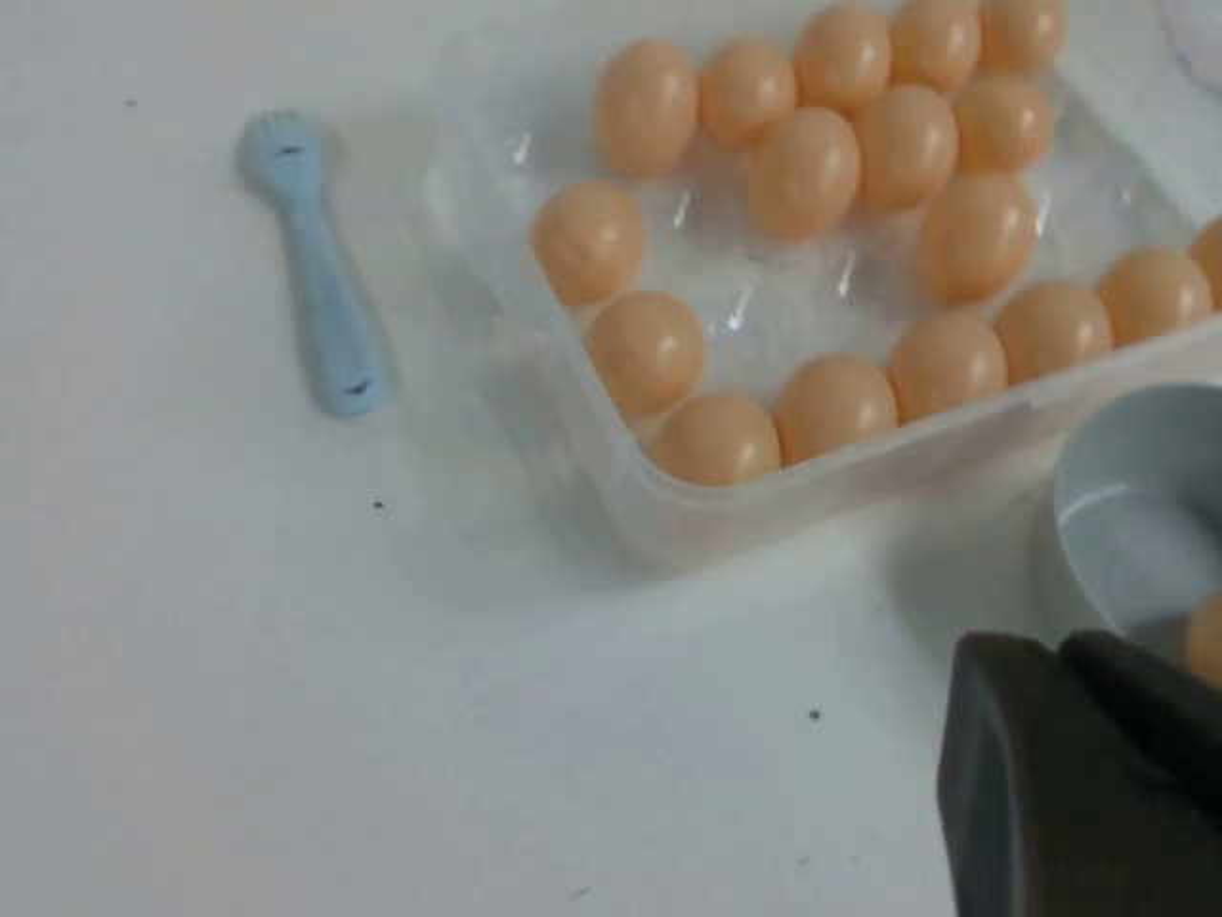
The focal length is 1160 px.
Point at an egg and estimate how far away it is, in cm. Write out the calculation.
Position in the image: (646, 96)
Edge pixels: (646, 41), (646, 176)
Apparent size = 176 - 41 = 135 px
Real size ≈ 5.0 cm
Distance = focal length · real size / apparent size = 1160 · 5.0 / 135 = 43.0 cm
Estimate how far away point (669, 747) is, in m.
0.36
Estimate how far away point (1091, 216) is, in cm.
47.3
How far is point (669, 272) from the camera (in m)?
0.44
